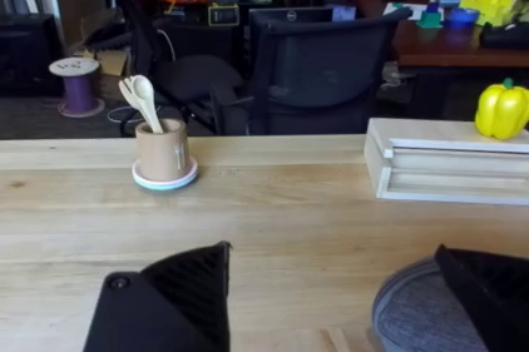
Between the yellow pepper located at column 504, row 108 and the cluttered desk located at column 489, row 39, how far is it?
a: 1.827 metres b: 0.310 metres c: 0.560 metres d: 1.012 metres

d

teleop here, will the yellow pepper located at column 504, row 108 fit between the pads at 0.09 metres open?
a: No b: Yes

b

the yellow pepper located at column 504, row 108 or the cluttered desk located at column 489, row 39 nearer to camera
a: the cluttered desk b: the yellow pepper

b

